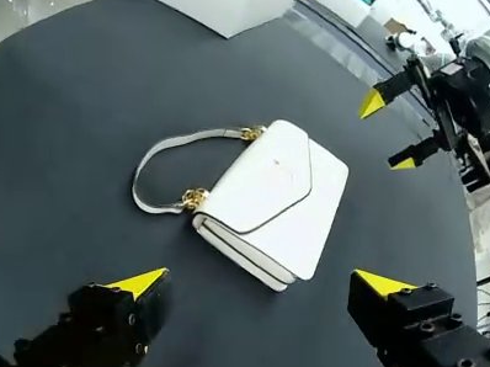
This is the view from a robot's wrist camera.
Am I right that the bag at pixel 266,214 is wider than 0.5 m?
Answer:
no
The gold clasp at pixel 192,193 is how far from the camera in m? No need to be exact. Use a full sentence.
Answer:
The gold clasp at pixel 192,193 has a depth from the camera of 0.31 m.
